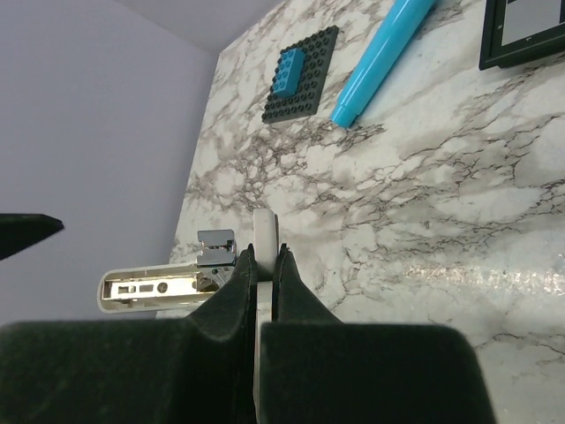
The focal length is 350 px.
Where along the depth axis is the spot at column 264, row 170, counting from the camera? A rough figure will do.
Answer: 54cm.
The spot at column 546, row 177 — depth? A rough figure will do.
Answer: 24cm.
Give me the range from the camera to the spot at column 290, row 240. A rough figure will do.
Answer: 44cm.
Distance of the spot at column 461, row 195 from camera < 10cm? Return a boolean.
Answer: False
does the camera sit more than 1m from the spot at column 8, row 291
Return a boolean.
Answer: False
